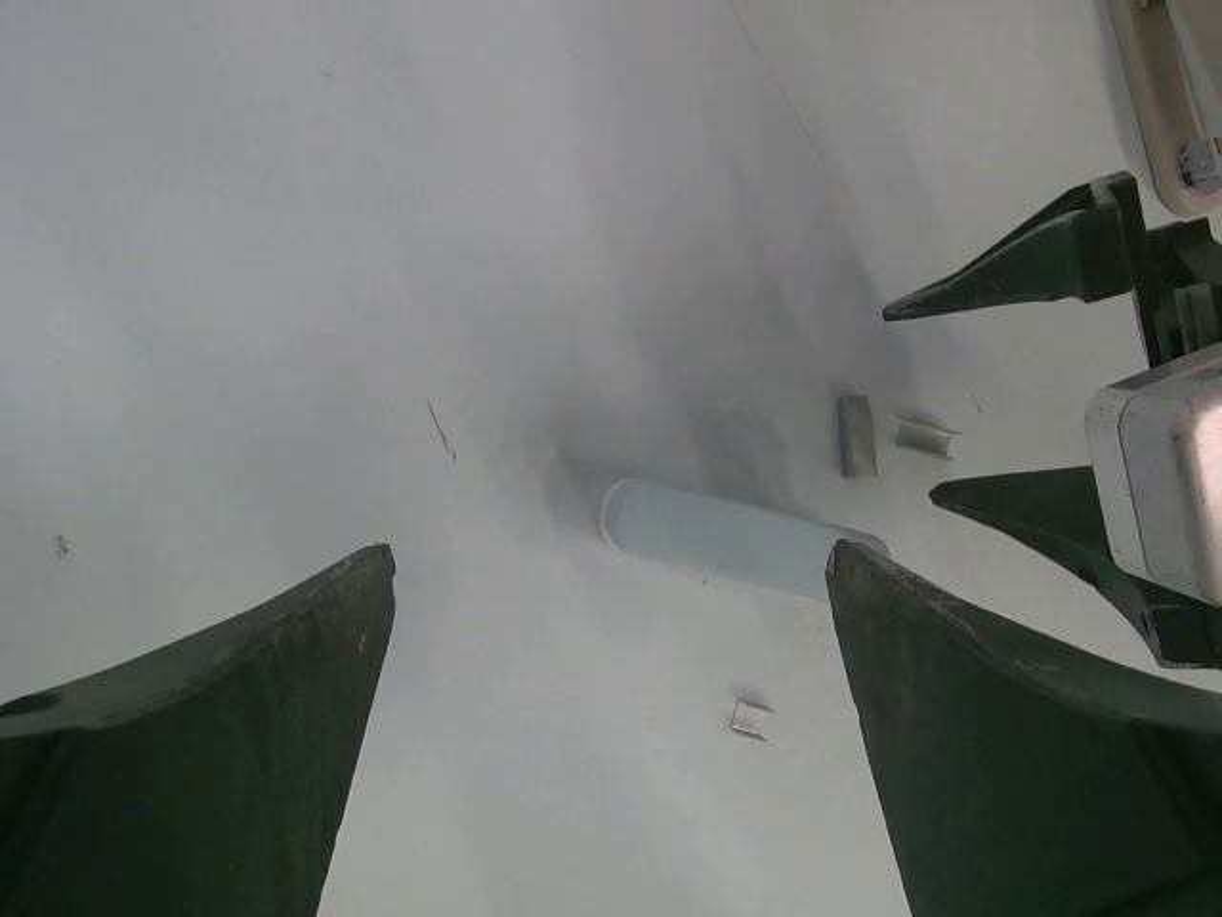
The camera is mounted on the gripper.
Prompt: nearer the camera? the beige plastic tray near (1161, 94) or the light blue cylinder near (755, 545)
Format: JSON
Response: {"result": "light blue cylinder"}

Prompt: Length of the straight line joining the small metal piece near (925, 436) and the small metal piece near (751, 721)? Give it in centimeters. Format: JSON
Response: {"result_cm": 14.7}

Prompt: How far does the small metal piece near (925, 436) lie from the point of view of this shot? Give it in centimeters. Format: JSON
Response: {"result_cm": 33.3}

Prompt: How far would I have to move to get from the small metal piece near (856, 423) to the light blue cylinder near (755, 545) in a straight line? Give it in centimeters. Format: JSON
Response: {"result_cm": 9.2}

